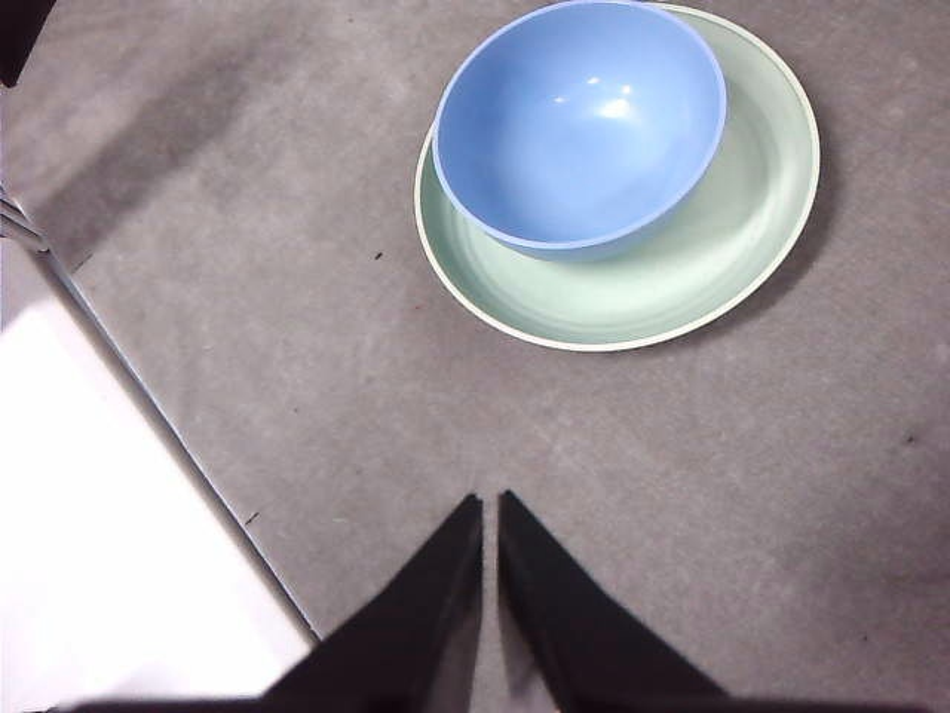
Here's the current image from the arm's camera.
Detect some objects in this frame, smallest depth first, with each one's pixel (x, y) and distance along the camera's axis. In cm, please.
- light green plate: [753, 202]; 32.9 cm
- blue bowl: [576, 127]; 36.8 cm

